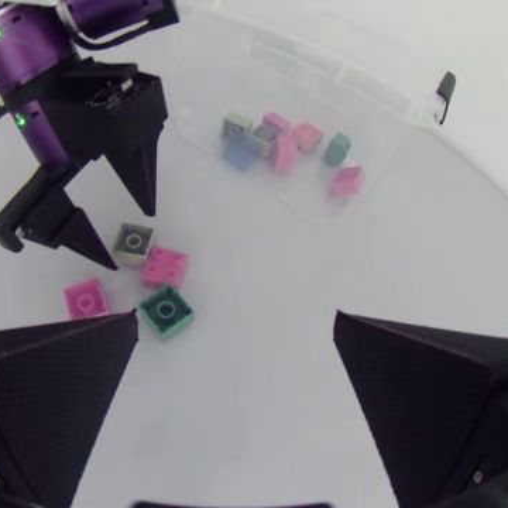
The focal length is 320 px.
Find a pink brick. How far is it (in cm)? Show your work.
Position in the image: (165, 263)
Endpoints: (146, 265), (184, 275)
Size in the image = √((184 − 146)² + (275 − 265)²) = 39 px
Physical size ≈ 3.3 cm
Distance = focal length × physical size ÷ size in the image = 320 × 3.3 ÷ 39 = 27.1 cm
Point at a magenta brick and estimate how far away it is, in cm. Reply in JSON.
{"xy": [347, 178], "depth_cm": 27.4}
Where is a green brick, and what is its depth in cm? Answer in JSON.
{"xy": [165, 311], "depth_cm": 24.1}
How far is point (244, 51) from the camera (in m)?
0.230
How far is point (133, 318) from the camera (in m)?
0.098
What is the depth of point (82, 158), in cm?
17.2
